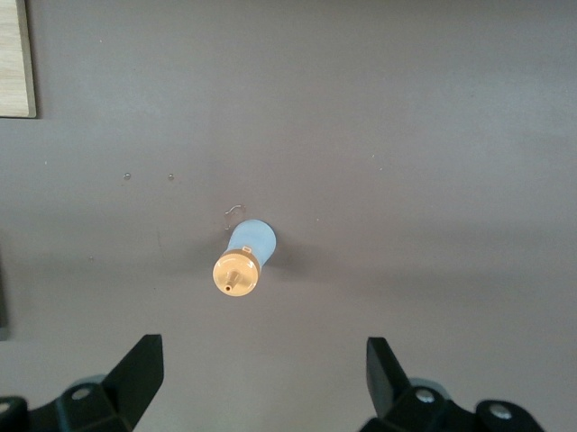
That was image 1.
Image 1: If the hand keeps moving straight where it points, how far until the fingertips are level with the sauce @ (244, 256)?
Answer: 0.239 m
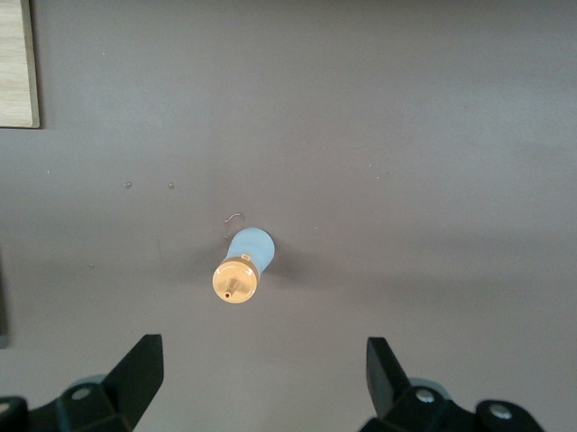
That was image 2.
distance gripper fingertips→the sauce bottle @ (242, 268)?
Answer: 0.249 m
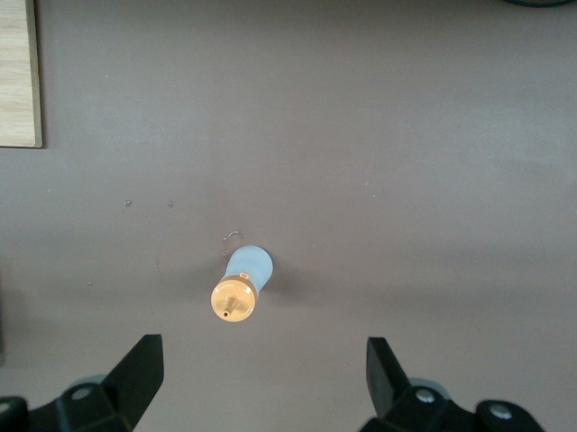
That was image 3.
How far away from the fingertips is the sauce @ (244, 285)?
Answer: 0.253 m
